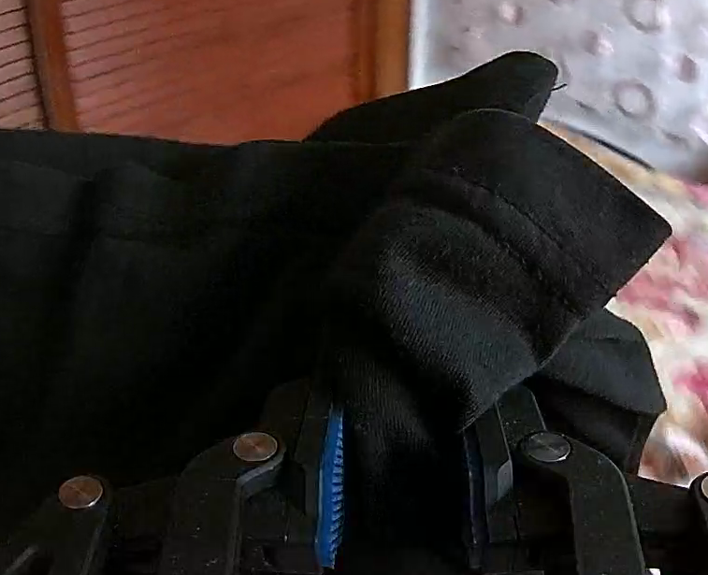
The point at (252,94) is at a depth of 1.1 m.
The point at (399,49) is at a depth of 2.1 m.
The point at (556,150) is at a depth of 0.1 m.
The point at (615,41) is at a depth of 1.6 m.
The point at (650,85) is at a depth of 1.6 m.
The point at (674,147) is at a depth of 1.7 m.
